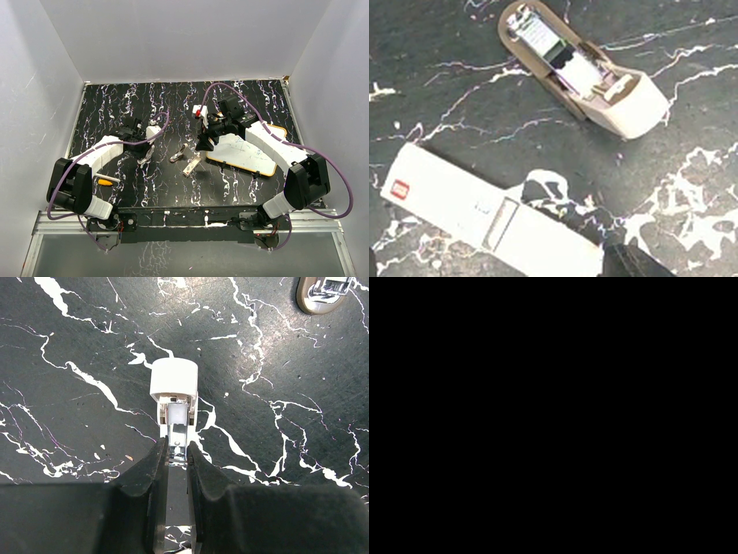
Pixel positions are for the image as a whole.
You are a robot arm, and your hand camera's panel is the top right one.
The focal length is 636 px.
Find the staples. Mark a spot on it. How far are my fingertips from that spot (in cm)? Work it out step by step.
Where the fingertips would meet: pixel (488, 256), depth ≈ 14.9 cm
Staples: pixel (490, 219), depth ≈ 28.9 cm
Ahead = object depth − fingertip depth = 28.9 − 14.9 = 14.0 cm
Right of the fingertips ≈ -0.7 cm
Down from the fingertips ≈ -0.1 cm
Total distance = √(ahead² + right² + down²) = √(14.0² + (-0.7)² + (-0.1)²) = 14.0 cm
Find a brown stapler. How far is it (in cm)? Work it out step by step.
Location: (584, 89)
Edge pixels: (560, 98), (595, 47)
Size in pixels = √((595 − 560)² + (98 − 47)²) = 62 px
Real size ≈ 2.8 cm
Depth = focal length × real size / size in pixels = 636 × 2.8 / 62 = 28.7 cm
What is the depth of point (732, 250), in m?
0.291
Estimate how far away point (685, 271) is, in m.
0.294
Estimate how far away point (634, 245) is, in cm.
29.8
